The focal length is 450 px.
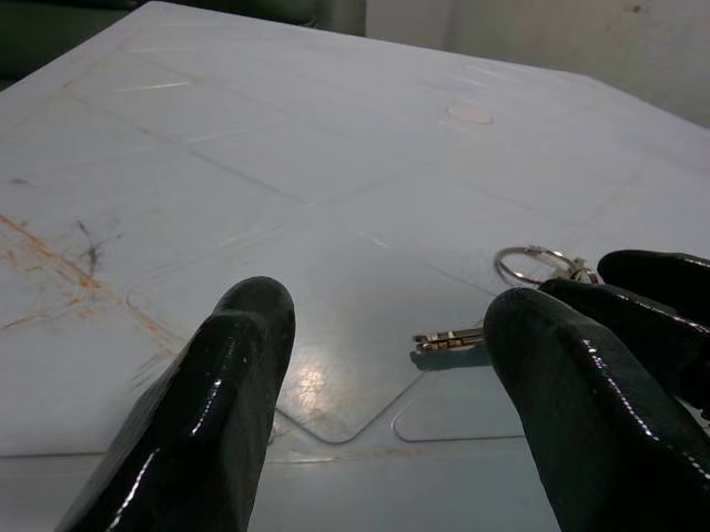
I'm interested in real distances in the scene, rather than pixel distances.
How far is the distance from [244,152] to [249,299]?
0.777 ft

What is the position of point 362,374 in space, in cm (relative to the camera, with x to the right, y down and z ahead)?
(0.1, 3.9, 16.1)

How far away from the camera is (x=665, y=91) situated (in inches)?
33.23

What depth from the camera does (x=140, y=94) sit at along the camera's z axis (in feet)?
1.200

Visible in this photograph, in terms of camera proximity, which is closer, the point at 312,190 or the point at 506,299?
the point at 506,299

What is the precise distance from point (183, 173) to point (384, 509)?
217 mm

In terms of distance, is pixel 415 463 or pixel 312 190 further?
pixel 312 190

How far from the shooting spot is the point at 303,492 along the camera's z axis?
0.124 metres

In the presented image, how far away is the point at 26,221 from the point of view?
8.03 inches

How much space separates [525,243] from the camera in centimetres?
26.0

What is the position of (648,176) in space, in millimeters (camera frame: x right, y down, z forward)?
(258, -79, 402)

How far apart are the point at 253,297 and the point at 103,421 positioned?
0.078 metres

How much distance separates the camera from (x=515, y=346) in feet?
0.303

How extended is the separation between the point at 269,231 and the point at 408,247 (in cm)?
7.2

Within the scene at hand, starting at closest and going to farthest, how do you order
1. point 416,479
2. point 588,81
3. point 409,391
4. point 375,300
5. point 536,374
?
point 536,374 < point 416,479 < point 409,391 < point 375,300 < point 588,81

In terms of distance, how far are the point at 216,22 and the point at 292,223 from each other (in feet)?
1.869

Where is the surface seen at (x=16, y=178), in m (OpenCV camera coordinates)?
(-0.176, -0.044, 0.232)

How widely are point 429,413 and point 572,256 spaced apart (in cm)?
15.2

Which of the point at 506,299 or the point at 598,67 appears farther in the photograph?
the point at 598,67

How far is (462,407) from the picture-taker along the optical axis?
156mm

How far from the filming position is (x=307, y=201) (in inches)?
10.31

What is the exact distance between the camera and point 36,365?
144mm

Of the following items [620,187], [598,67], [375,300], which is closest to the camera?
[375,300]
